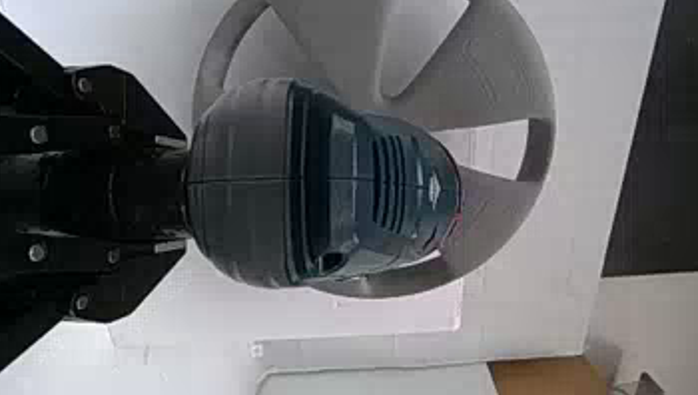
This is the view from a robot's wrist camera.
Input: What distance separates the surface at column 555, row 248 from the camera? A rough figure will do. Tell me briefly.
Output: Depth: 45 inches.
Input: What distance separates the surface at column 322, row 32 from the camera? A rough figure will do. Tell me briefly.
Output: Depth: 12 inches.
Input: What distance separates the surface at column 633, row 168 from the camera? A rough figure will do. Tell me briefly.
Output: Depth: 44 inches.
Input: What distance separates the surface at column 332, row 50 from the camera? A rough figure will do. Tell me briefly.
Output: Depth: 12 inches.
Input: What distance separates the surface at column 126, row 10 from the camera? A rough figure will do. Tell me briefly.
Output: Depth: 14 inches.
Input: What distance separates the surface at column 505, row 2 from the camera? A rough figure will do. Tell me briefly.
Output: Depth: 11 inches.
